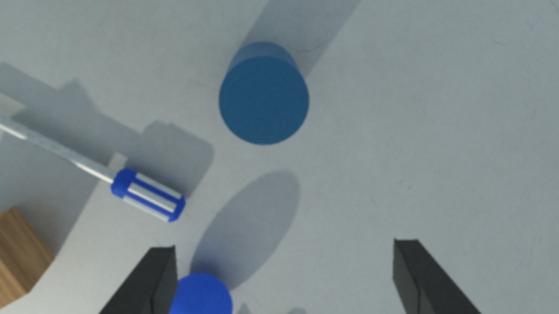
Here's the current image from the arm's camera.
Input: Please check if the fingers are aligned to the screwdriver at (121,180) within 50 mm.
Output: no
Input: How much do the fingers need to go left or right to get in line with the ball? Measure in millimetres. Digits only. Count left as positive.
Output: 48
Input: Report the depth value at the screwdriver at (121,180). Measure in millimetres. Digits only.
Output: 311
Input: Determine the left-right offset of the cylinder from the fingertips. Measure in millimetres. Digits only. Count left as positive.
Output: 9
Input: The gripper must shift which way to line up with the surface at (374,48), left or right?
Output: right
